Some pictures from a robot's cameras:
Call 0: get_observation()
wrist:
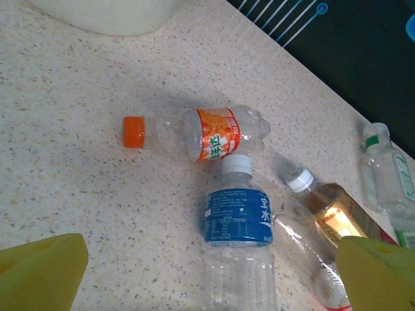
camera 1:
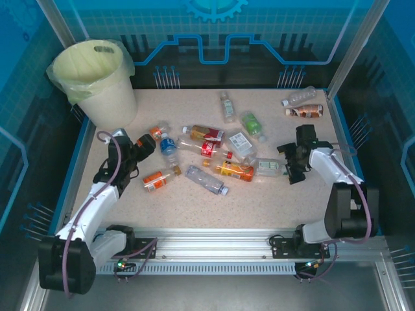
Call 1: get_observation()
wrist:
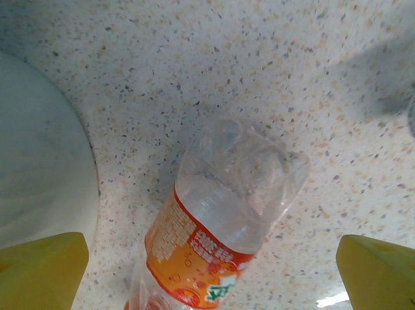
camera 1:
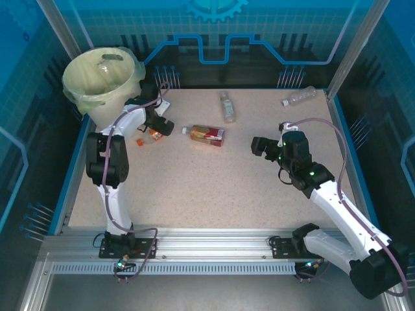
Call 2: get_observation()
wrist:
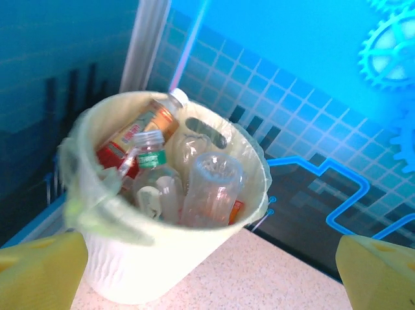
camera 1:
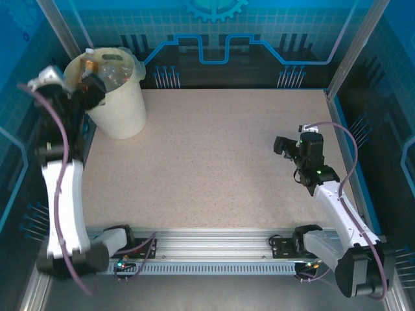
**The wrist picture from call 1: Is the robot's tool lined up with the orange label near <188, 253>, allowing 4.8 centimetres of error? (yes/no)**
Yes.

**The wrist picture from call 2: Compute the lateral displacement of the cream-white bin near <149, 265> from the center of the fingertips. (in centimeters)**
Left: 7.8 centimetres.

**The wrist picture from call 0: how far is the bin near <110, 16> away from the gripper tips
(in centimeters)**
27.1 centimetres.

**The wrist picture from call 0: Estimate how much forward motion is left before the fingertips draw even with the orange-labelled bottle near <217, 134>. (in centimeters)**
16.2 centimetres.

